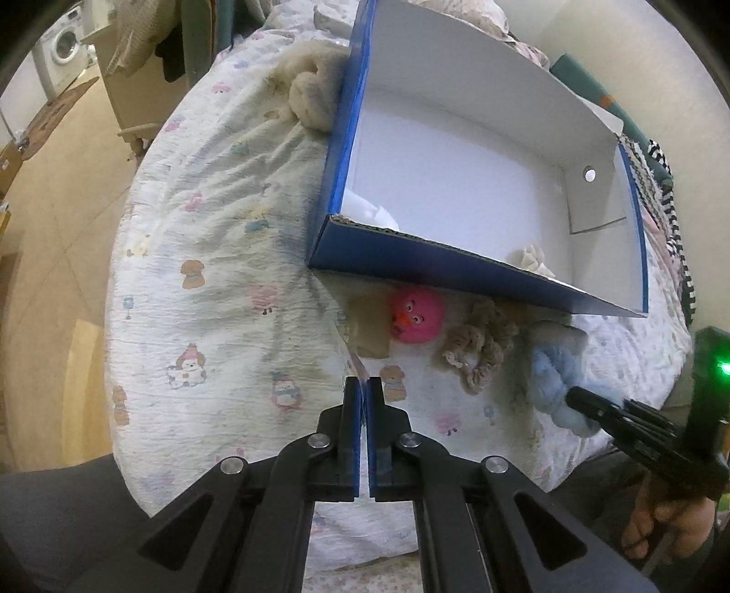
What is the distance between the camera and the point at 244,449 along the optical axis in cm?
15.8

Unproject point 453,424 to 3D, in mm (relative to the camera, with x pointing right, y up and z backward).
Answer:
(73, -92, -206)

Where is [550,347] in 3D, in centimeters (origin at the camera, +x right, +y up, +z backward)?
(19.4, -3.8, -24.1)

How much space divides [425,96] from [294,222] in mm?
214

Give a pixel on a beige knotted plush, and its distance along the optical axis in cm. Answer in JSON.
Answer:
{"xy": [481, 344], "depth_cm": 22.7}

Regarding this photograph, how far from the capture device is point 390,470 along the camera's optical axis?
0.069 m

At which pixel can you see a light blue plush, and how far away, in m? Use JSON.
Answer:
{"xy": [554, 381], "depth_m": 0.225}

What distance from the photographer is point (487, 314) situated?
0.241 meters

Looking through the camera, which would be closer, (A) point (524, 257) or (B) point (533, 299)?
(B) point (533, 299)

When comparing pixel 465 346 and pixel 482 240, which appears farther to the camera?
pixel 482 240

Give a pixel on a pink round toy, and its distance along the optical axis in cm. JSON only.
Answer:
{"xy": [416, 314], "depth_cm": 19.7}

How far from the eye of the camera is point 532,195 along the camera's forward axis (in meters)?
0.285

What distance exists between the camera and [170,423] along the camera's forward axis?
0.145 m

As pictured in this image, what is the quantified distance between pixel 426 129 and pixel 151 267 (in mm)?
294

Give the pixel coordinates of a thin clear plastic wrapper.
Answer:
(355, 360)

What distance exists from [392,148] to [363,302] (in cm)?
15.7

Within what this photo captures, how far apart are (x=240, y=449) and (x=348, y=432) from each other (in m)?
0.118

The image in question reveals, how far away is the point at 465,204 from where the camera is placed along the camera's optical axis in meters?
0.257

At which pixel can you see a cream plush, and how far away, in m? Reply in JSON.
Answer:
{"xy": [313, 98], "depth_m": 0.213}

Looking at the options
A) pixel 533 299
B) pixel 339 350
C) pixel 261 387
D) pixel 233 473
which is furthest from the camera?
pixel 533 299

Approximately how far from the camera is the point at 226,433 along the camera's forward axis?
6.24 inches

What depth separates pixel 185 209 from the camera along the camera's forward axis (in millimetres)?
196

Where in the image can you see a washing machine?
[63, 44]
